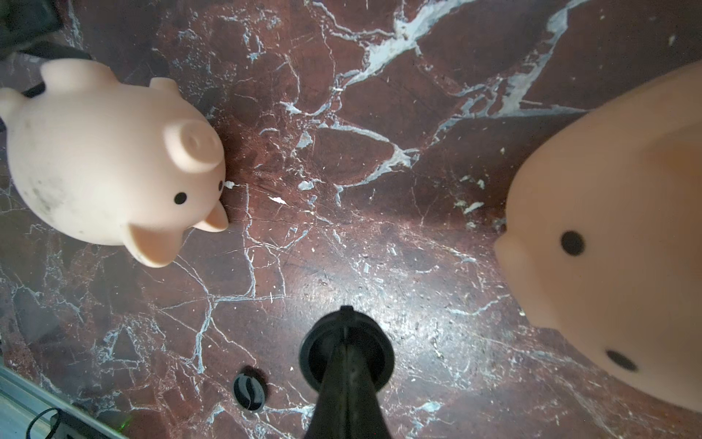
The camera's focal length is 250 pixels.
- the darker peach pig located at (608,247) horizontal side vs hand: right
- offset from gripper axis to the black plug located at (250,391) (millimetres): 88 to the left, 149 down
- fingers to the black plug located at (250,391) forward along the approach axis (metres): 0.073
